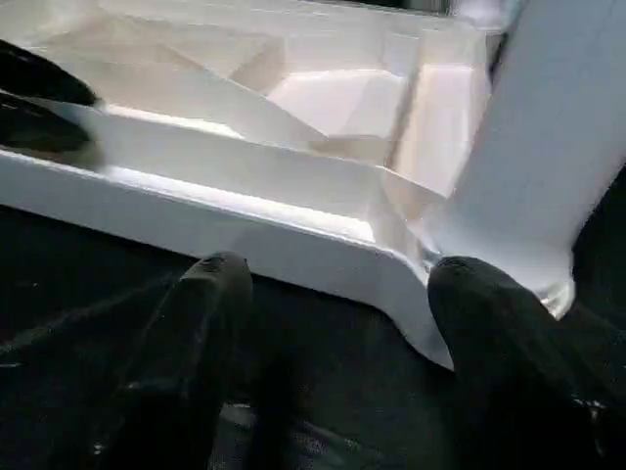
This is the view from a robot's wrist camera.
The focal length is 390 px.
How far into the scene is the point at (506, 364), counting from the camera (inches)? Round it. ~3 inches.
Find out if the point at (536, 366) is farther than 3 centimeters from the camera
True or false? True.
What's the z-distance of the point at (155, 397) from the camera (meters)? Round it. ~0.06 meters.
